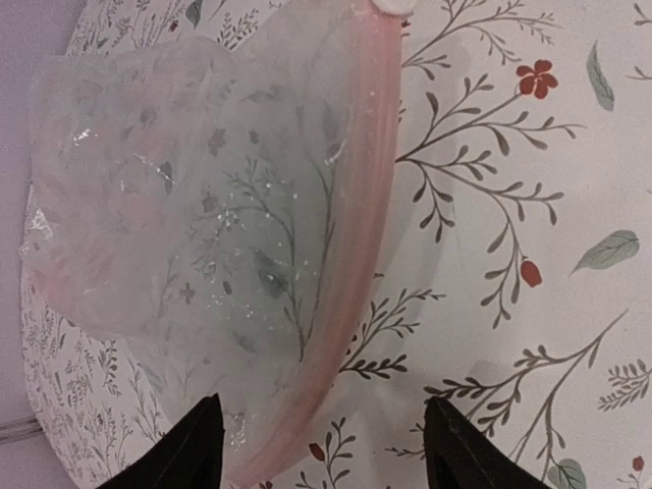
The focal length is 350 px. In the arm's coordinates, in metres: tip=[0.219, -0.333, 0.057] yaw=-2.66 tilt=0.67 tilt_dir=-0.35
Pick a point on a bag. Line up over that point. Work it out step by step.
Bag: pixel (204, 234)
Spot straight below the gripper: (384, 363)
Gap right in the picture ≈ -0.108 m
Gap up in the picture ≈ 0.059 m
Picture right, in the arm's axes = (cos(yaw), sin(yaw)) = (cos(-2.66), sin(-2.66)) = (-0.886, -0.463)
Picture up, in the arm's axes = (-sin(yaw), cos(yaw)) = (0.463, -0.886)
Move = gap right · picture right + gap up · picture up = -0.108 · (-0.886, -0.463) + 0.059 · (0.463, -0.886) = (0.123, -0.002) m
New position = tip + move = (0.219, -0.333) + (0.123, -0.002) = (0.342, -0.335) m
Length of the move = √(0.123² + (-0.002)²) = 0.123 m
Already lined up (within 0.02 m)? 0.123 ≥ 0.02, so no
